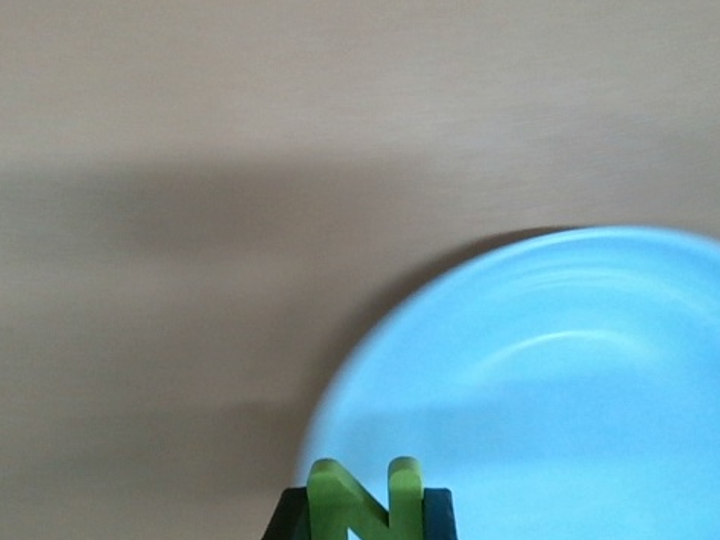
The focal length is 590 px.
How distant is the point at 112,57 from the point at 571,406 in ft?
0.641

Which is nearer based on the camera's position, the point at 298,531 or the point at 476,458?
the point at 298,531

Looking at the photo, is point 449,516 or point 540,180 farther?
point 540,180

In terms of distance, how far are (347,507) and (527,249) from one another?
92 mm

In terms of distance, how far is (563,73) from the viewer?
0.196 meters

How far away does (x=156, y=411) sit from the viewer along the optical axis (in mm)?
214

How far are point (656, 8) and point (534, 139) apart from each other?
0.191ft

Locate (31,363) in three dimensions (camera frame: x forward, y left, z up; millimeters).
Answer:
(211, 114, -33)

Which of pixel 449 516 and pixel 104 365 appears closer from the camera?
pixel 449 516

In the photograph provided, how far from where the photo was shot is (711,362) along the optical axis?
0.203 meters

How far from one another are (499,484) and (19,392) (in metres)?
0.175

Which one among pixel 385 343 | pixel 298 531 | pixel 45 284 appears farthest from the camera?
pixel 45 284

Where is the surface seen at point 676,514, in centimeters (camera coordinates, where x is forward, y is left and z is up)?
(21.3, -12.2, -9.5)

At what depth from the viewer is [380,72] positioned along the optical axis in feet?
0.645

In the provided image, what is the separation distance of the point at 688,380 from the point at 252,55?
0.190 metres

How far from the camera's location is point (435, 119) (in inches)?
7.81

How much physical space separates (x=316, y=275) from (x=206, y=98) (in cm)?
6.7

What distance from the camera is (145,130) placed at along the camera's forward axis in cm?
20.0

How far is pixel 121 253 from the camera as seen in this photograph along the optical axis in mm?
206

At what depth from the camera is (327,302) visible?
208 mm

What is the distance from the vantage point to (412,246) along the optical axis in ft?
0.671

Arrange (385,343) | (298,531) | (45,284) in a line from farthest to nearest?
(45,284)
(385,343)
(298,531)

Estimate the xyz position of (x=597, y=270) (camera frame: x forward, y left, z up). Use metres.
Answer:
(0.194, -0.080, 0.000)
